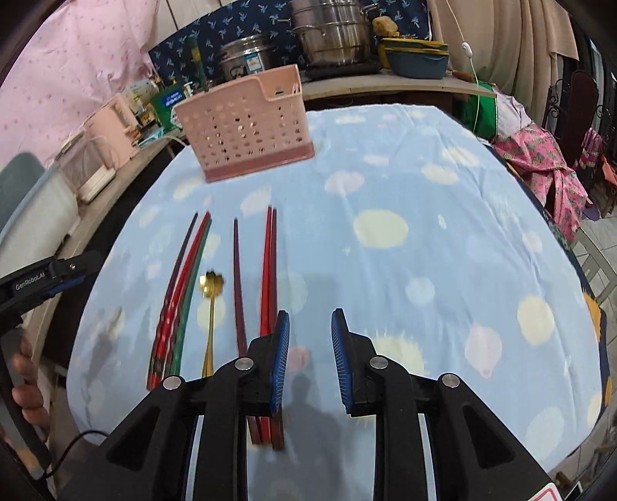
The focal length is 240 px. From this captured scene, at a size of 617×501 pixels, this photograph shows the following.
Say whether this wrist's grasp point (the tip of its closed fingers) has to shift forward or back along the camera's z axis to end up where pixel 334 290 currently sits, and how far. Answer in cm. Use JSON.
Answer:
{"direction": "forward", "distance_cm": 6.6}

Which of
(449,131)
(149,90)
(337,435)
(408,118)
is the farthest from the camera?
(149,90)

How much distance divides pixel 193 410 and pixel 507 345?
8.05 inches

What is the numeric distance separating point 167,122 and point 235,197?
64.7 cm

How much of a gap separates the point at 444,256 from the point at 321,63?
2.772 feet

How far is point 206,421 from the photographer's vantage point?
49 millimetres

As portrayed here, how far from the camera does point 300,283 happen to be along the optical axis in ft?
0.673

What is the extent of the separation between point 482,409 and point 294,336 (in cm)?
14.5

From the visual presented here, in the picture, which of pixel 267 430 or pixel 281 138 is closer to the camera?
pixel 267 430

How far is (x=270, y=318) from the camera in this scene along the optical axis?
7.45 inches

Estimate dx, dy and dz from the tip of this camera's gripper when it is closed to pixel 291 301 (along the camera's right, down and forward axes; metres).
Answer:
(-0.017, -0.001, 0.067)

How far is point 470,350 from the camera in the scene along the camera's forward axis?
138mm

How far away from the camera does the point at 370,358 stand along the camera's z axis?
0.081 metres

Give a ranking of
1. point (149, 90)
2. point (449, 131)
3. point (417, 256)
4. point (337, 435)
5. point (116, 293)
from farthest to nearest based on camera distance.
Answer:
1. point (149, 90)
2. point (449, 131)
3. point (116, 293)
4. point (417, 256)
5. point (337, 435)

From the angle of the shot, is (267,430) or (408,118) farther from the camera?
(408,118)

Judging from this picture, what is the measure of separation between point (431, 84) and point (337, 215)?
0.633 meters

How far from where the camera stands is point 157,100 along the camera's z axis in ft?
1.817

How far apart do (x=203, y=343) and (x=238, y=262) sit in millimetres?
88

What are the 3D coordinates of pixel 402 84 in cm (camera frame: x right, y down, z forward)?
(26.5, -50.2, 51.3)

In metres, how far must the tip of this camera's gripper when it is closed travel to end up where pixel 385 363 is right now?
0.060

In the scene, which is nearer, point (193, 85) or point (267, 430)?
point (267, 430)

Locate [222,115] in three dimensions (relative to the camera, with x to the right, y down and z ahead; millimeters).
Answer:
(-123, -201, 275)

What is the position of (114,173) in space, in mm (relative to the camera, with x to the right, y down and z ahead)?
(-598, -262, 511)

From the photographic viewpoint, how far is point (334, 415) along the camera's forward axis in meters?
0.135

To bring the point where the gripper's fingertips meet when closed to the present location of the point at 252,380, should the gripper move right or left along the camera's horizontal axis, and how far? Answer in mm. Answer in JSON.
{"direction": "left", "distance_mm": 21}

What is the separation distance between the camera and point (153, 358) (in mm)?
181

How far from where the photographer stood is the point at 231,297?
0.696 ft
